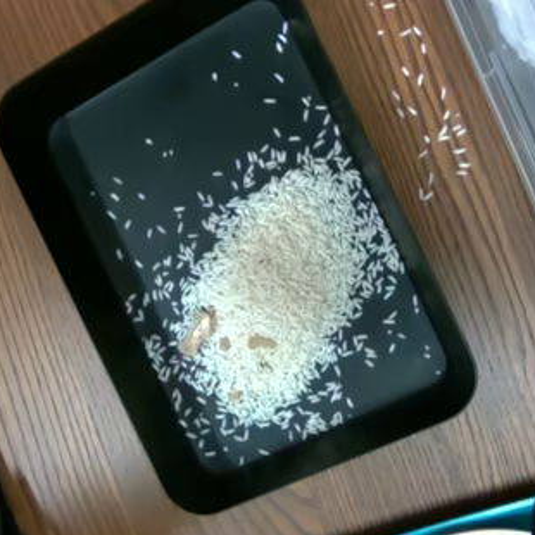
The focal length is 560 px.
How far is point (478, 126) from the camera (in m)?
0.314
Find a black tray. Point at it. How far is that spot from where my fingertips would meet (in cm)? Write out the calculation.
Where the fingertips would meet: at (263, 512), depth ≈ 9.5 cm
Black tray: at (130, 100), depth ≈ 34.5 cm
Forward = object depth - fingertip depth = 34.5 - 9.5 = 25.0 cm
Right of the fingertips ≈ -8.4 cm
Down from the fingertips ≈ -16.5 cm
Total distance = sqrt(forward^2 + right^2 + down^2) = sqrt(25.0^2 + (-8.4)^2 + (-16.5)^2) = 31.1 cm
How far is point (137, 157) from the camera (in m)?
0.347
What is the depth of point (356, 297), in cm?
33.1
